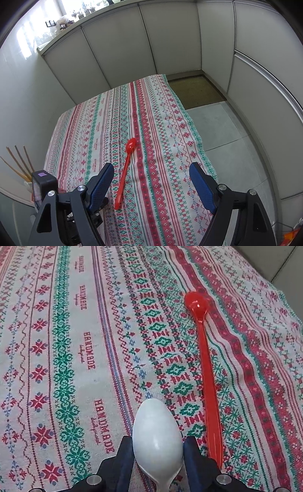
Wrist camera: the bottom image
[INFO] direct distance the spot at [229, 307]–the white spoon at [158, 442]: 177 mm
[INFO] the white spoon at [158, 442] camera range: 115 mm
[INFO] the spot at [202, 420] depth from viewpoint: 149 mm
